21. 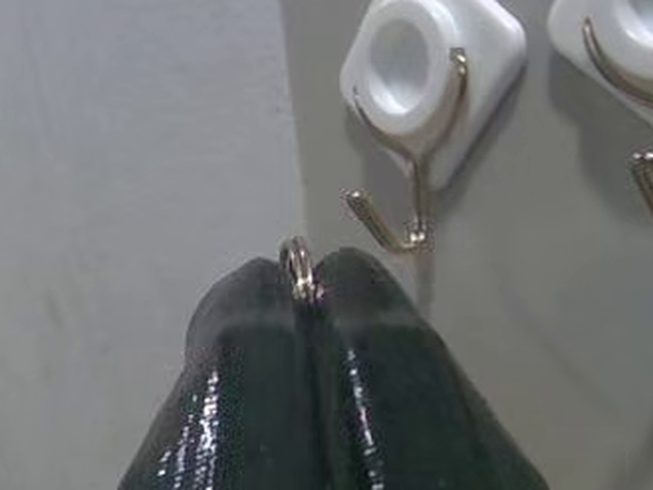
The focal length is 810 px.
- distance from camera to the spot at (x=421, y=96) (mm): 160
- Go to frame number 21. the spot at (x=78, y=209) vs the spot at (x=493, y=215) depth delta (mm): 190
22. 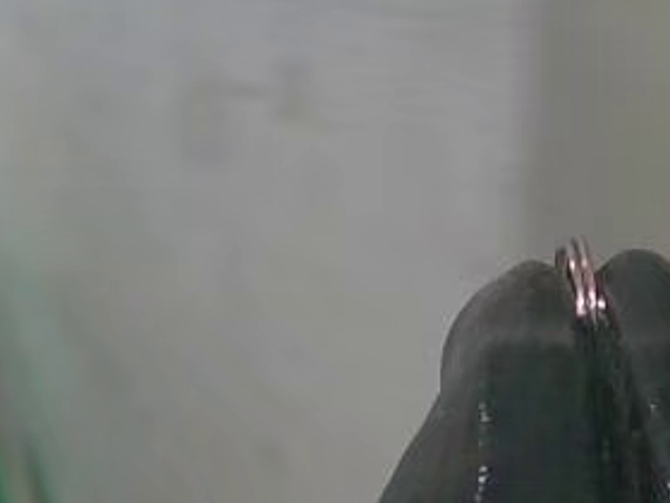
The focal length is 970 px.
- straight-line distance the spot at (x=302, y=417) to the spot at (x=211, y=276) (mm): 101
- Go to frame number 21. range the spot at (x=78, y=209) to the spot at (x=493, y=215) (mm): 238
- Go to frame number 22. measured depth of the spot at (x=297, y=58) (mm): 362
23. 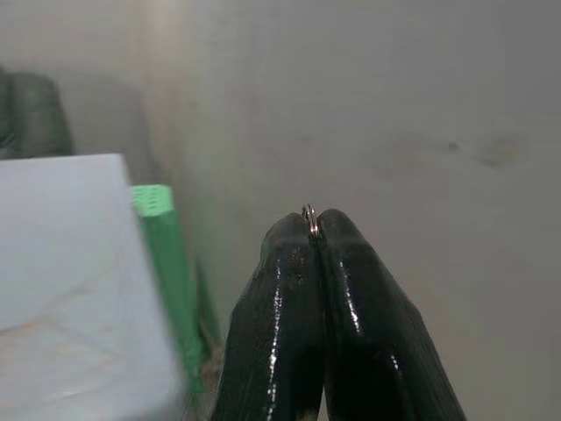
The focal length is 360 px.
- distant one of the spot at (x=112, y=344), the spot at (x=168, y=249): spot at (x=168, y=249)
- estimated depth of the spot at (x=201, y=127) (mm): 880
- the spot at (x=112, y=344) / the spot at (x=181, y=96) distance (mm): 785
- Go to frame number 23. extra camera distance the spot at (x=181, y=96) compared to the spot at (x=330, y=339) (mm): 883
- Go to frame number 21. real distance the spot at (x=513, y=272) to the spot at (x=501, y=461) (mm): 94
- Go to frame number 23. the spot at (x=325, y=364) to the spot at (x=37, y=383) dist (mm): 268
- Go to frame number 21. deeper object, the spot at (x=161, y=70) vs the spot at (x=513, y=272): spot at (x=161, y=70)
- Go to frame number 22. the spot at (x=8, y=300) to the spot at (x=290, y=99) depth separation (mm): 732
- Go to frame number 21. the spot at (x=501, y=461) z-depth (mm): 67
